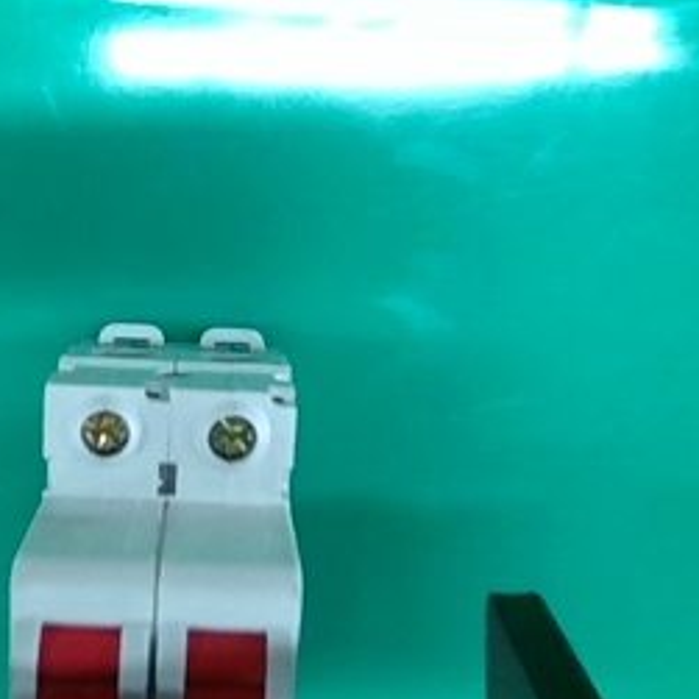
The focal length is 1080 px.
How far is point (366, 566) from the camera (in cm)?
20.0
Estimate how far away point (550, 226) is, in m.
0.194
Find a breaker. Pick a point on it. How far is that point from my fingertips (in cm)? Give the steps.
Where the fingertips would meet: at (169, 616), depth ≈ 16.4 cm
Breaker: at (157, 575), depth ≈ 14.1 cm
Forward = object depth − fingertip depth = 14.1 − 16.4 = -2.3 cm
Right of the fingertips ≈ 0.0 cm
Down from the fingertips ≈ -1.4 cm
Total distance = √(forward² + right² + down²) = √((-2.3)² + 0.0² + (-1.4)²) = 2.7 cm
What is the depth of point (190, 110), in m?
0.191
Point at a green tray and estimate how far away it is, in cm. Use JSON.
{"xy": [653, 157], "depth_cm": 19.3}
